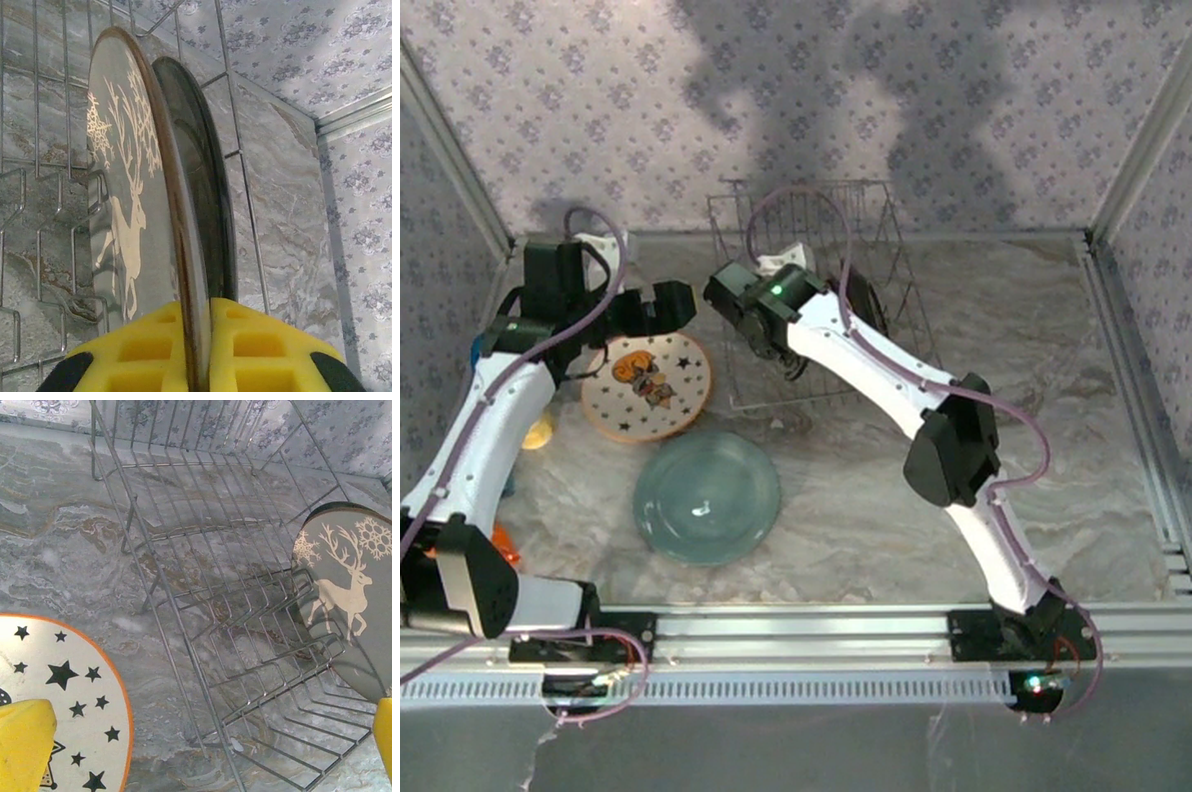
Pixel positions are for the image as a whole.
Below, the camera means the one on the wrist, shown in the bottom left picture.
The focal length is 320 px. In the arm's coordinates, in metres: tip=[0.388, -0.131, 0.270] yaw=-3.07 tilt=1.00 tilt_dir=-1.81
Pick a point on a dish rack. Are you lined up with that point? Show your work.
Dish rack: at (214, 604)
Spot straight below the gripper: (99, 746)
Offset right in the image ≈ 0.120 m
Offset up in the image ≈ 0.172 m
Image right, in the arm's axes = (cos(yaw), sin(yaw)) = (cos(-3.07), sin(-3.07)) = (-0.997, -0.072)
Image up, in the arm's axes = (-sin(yaw), cos(yaw)) = (0.072, -0.997)
Move = offset right × image right + offset up × image up = 0.120 × (-0.997, -0.072) + 0.172 × (0.072, -0.997) = (-0.107, -0.180) m
Target = tip + move = (0.388, -0.131) + (-0.107, -0.180) = (0.281, -0.311) m
Distance to move = √((-0.107)² + (-0.180)²) = 0.209 m
Lined up (within 0.02 m)? 0.209 ≥ 0.02, so no
